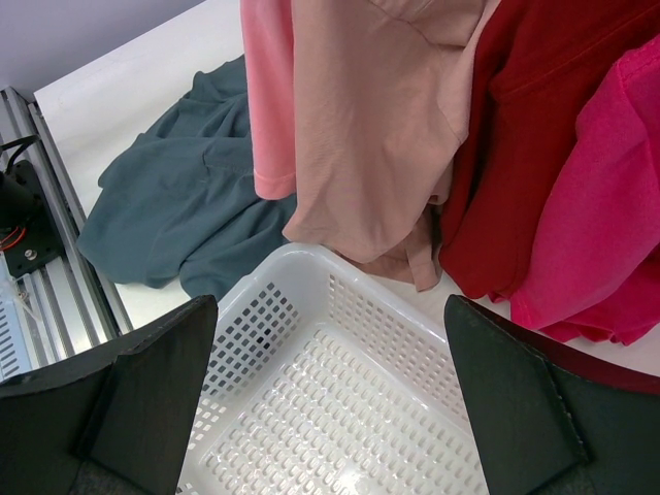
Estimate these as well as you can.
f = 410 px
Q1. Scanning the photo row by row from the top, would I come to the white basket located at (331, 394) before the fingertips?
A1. no

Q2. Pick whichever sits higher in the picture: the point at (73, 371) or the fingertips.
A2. the fingertips

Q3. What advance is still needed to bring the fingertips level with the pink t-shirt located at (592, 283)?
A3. approx. 76 millimeters

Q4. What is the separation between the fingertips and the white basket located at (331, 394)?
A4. approx. 276 millimeters

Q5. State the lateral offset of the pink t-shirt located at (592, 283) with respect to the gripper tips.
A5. right by 177 millimeters

